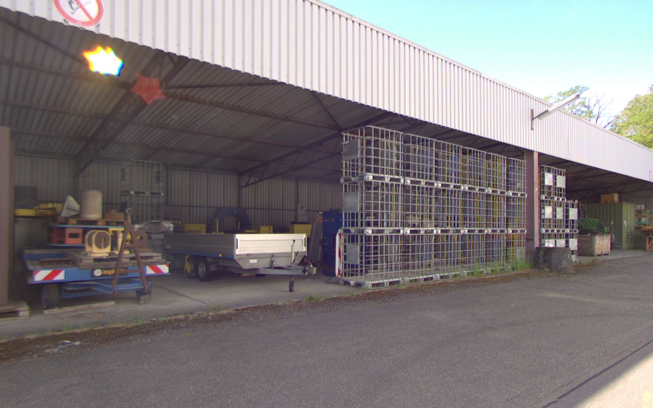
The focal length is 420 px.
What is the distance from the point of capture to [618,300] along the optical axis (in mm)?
8044

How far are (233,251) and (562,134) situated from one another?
509 inches

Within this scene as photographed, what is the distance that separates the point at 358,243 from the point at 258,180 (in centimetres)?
1293

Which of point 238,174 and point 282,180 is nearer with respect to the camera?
point 238,174

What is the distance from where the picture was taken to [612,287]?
9.57 metres

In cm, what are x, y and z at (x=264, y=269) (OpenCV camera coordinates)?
(-132, 136, 911)

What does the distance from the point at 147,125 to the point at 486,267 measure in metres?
12.1

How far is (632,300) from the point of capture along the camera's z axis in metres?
8.03

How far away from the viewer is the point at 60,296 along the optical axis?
6694mm

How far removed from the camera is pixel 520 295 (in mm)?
8566

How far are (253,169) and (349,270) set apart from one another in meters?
13.3

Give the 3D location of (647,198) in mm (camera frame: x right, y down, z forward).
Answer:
(25798, -456, 33327)

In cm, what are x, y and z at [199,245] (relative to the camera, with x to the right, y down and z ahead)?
(-299, 94, 1010)

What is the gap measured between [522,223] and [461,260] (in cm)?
439

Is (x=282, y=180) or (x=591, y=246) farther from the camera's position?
(x=282, y=180)

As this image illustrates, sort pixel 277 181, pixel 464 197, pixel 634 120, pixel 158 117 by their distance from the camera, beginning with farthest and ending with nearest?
pixel 634 120, pixel 277 181, pixel 158 117, pixel 464 197

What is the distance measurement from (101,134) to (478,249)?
1376 centimetres

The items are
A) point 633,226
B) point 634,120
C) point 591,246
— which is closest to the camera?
point 591,246

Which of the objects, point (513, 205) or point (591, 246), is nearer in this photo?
point (513, 205)

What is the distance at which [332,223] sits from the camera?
11.3 m

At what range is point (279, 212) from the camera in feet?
80.6

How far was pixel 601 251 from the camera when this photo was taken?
1991 centimetres

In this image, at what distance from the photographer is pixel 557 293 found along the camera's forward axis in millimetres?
8886
